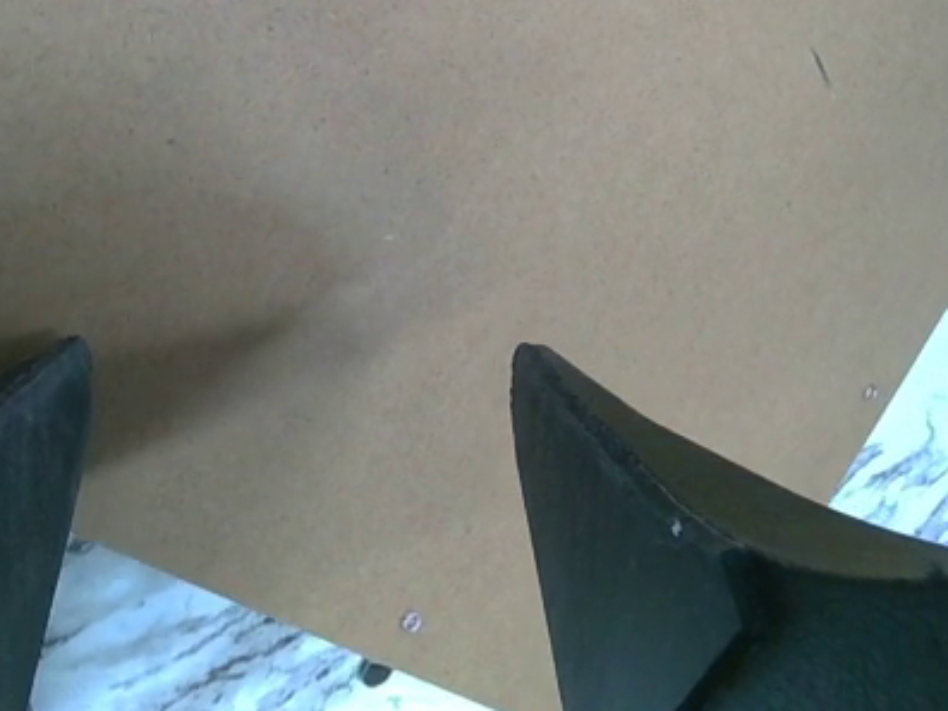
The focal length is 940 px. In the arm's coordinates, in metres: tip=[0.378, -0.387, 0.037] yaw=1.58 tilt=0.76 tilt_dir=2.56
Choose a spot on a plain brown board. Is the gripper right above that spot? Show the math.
Plain brown board: pixel (317, 32)
Where the gripper would land: (249, 327)
Offset right in the image ~ 0.011 m
Offset up in the image ~ 0.051 m
Image right, in the arm's axes = (cos(yaw), sin(yaw)) = (cos(1.58), sin(1.58)) = (-0.009, 1.000)
Image up, in the arm's axes = (-sin(yaw), cos(yaw)) = (-1.000, -0.009)
Move = offset right * image right + offset up * image up = 0.011 * (-0.009, 1.000) + 0.051 * (-1.000, -0.009) = (-0.051, 0.011) m
New position = tip + move = (0.378, -0.387) + (-0.051, 0.011) = (0.327, -0.376) m
Length of the move = sqrt((-0.051)**2 + 0.011**2) = 0.052 m
Lined up (within 0.02 m)? 0.052 >= 0.02, so no
